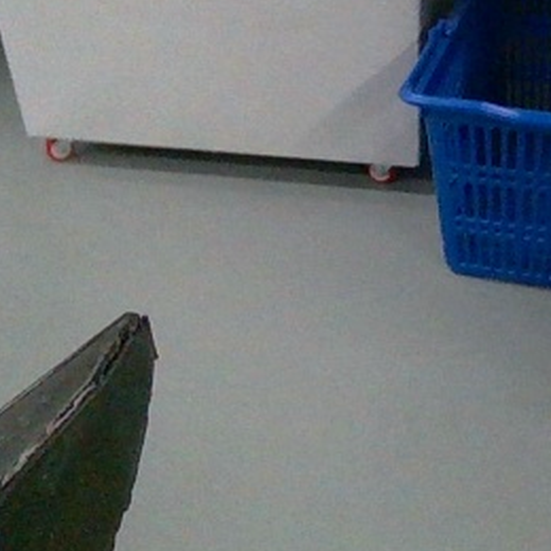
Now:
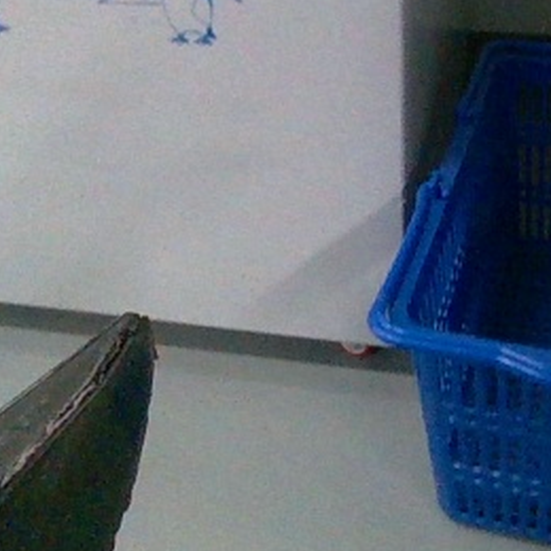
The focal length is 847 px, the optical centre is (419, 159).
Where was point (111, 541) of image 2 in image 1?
on the gripper
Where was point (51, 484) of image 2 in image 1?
on the gripper
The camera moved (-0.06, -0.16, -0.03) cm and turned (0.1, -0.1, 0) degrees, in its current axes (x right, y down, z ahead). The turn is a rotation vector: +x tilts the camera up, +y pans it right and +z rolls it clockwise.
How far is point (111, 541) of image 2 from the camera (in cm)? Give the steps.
Match in image 1: it moves with the camera, so can't triangulate
Depth by eye ≈ 8.9 cm
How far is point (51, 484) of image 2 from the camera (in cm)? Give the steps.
Match in image 1: it moves with the camera, so can't triangulate
Depth by eye ≈ 7.8 cm
